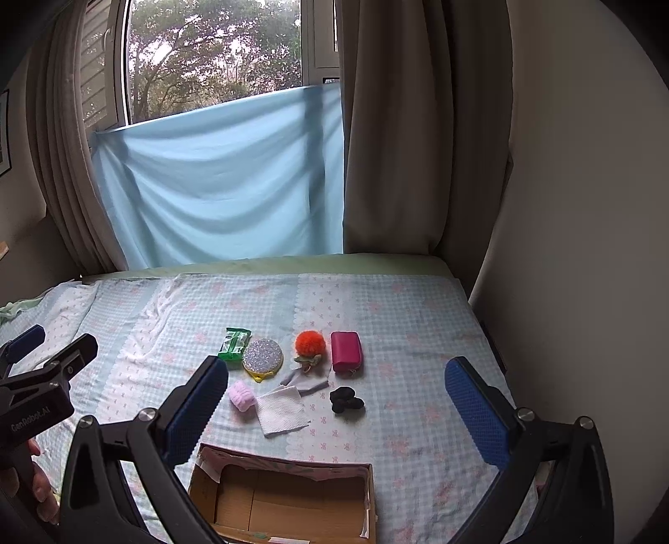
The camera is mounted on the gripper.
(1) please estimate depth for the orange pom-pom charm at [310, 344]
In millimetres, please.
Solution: 584
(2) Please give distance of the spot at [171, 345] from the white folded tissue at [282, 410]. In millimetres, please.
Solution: 398
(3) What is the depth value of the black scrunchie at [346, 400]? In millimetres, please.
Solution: 493
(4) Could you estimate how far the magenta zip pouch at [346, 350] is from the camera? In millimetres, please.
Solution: 580
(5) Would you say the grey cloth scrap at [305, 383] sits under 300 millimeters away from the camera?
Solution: no
